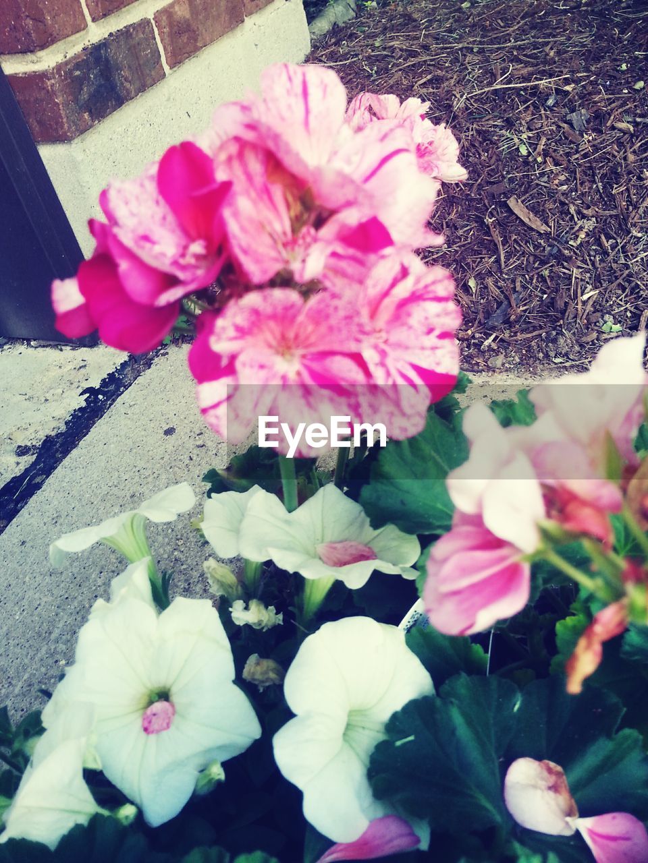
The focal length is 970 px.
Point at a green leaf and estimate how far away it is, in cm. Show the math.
Position in the image: (448, 754)
Edge pixels: (414, 814), (493, 678)
Size in the image = √((493 − 414)² + (814 − 678)²) = 157 px
Physical size ≈ 5.4 cm
Depth = focal length × physical size / size in the image = 970 × 5.4 / 157 = 33.4 cm
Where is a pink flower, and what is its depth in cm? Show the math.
Position in the image: (277, 361)
Edge pixels: (196, 379), (358, 342)
Size in the image = √((358 − 196)² + (379 − 342)²) = 166 px
Physical size ≈ 4.5 cm
Depth = focal length × physical size / size in the image = 970 × 4.5 / 166 = 26.3 cm
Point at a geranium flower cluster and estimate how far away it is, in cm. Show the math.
Position in the image: (287, 257)
Edge pixels: (55, 281), (439, 240)
Size in the image = √((439 − 55)² + (281 − 240)²) = 386 px
Physical size ≈ 10.5 cm
Depth = focal length × physical size / size in the image = 970 × 10.5 / 386 = 26.4 cm
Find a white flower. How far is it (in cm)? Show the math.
Position in the image: (345, 719)
Edge pixels: (322, 832), (366, 617)
Size in the image = √((366 − 322)² + (832 − 617)²) = 219 px
Physical size ≈ 7.6 cm
Depth = focal length × physical size / size in the image = 970 × 7.6 / 219 = 33.7 cm
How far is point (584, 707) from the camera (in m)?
0.334
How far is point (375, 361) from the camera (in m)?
0.278
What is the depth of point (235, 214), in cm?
24.9
